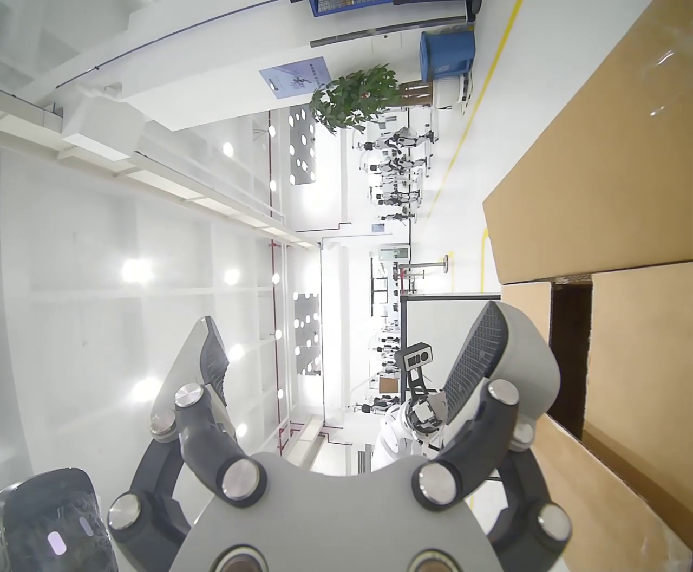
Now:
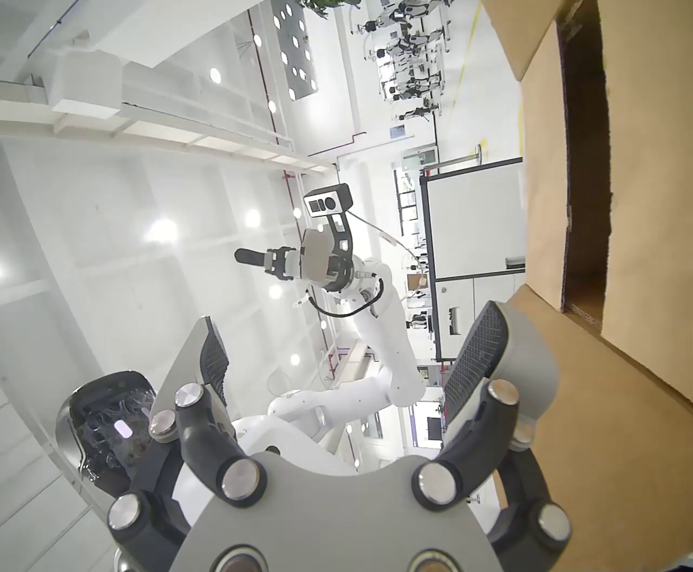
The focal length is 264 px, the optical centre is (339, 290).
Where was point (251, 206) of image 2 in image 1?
[233, 265]
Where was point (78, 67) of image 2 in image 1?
[103, 111]
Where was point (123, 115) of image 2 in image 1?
[132, 161]
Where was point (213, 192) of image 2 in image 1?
[195, 247]
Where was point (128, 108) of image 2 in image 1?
[138, 157]
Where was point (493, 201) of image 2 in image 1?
[463, 328]
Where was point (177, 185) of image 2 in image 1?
[161, 234]
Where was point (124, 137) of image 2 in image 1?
[126, 180]
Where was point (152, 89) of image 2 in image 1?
[167, 147]
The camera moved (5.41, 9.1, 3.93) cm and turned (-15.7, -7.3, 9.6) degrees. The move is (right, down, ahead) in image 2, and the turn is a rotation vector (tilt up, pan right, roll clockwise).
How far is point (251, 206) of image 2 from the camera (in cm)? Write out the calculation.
In image 1: (233, 265)
Lens distortion: small
Without the rotation = (233, 265) rotated by (15.7, 7.3, -9.6) degrees = (257, 207)
Parallax in x = 257 − 251 = 6 px, too small to triangulate
Estimated depth ≈ 542.2 cm
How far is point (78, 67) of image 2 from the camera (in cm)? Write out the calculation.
In image 1: (103, 111)
Lens distortion: too large to triangulate
Estimated depth ≈ 259.6 cm
